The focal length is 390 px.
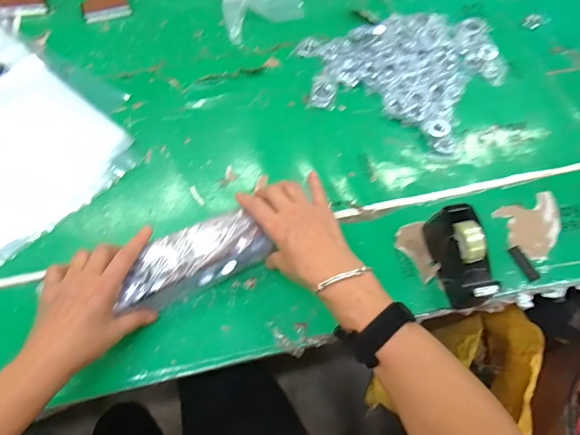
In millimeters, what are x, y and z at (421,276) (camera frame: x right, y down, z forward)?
(166, 74, 497)

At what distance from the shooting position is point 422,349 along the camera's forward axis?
0.332m

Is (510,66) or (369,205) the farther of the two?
(510,66)

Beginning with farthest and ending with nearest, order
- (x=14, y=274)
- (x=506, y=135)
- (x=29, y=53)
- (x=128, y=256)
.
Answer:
(x=29, y=53) > (x=506, y=135) > (x=14, y=274) > (x=128, y=256)

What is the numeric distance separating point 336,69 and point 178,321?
0.448 meters

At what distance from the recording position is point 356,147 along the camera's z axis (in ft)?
1.913

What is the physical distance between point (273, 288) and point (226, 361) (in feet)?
0.331

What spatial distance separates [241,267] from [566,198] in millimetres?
453

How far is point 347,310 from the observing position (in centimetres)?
35.9

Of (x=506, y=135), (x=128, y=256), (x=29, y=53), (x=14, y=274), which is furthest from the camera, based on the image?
(x=29, y=53)

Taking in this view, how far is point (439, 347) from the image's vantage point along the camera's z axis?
0.333 m

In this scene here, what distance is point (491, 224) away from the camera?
52.6 cm

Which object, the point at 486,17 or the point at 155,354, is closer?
the point at 155,354

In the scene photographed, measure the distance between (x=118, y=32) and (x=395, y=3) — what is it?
1.609ft

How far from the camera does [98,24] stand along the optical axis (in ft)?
2.248

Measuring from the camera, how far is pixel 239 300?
483 mm

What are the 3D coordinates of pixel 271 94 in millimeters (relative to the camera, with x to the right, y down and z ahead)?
(-29, -196, 627)

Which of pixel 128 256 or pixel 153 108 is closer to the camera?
pixel 128 256

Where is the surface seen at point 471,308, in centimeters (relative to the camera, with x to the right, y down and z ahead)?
(22.7, 11.5, 49.5)

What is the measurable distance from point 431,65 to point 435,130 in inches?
5.10

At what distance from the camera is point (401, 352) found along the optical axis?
335mm

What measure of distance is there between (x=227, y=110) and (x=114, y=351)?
1.221 feet

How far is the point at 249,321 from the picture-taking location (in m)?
0.472
